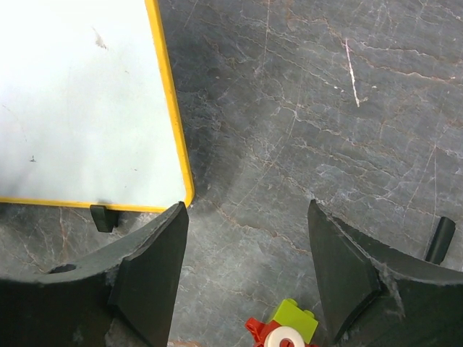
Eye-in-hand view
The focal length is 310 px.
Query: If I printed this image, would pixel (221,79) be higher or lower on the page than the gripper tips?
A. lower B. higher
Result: B.
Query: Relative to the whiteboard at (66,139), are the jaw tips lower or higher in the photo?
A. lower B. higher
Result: A.
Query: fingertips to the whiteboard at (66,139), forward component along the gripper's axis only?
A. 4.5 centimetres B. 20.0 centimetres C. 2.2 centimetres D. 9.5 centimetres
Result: D.
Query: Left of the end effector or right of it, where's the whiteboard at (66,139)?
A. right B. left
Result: B.
